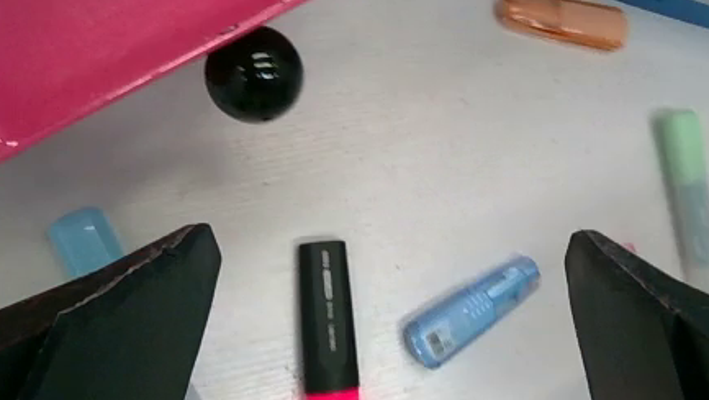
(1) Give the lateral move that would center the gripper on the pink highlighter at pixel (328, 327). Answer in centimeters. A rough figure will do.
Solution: 4 cm to the left or so.
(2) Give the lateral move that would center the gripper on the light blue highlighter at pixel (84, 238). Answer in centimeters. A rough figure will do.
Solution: 14 cm to the left or so.
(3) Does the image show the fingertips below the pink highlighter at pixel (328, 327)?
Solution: No.
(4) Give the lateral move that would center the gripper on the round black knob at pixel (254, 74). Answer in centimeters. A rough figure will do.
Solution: 4 cm to the left or so.
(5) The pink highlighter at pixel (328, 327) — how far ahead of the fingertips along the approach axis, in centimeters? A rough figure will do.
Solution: It's 6 cm.
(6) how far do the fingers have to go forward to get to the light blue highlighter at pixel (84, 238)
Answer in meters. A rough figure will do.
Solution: Still 0.07 m.
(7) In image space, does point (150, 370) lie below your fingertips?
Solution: Yes.
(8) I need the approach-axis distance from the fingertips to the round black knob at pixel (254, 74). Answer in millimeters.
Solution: Something like 65 mm.
